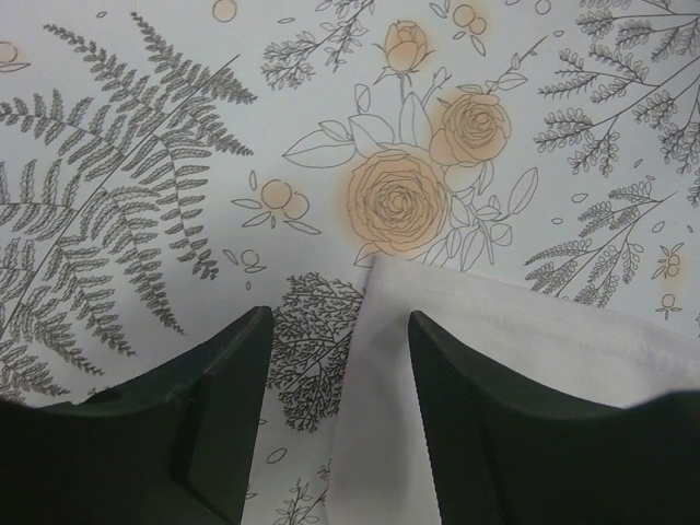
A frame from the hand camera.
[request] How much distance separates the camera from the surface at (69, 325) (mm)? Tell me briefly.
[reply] Measured from the camera, the surface at (69, 325) is 145 mm away.
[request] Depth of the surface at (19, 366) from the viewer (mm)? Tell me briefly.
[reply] The surface at (19, 366) is at a depth of 143 mm.
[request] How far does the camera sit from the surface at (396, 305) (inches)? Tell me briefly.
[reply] The estimated depth of the surface at (396, 305) from the camera is 6.2 in.
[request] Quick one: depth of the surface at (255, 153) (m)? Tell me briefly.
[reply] From where the picture was taken, the surface at (255, 153) is about 0.151 m away.
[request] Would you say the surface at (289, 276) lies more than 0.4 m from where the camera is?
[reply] No.
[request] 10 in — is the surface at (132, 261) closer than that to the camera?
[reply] Yes.
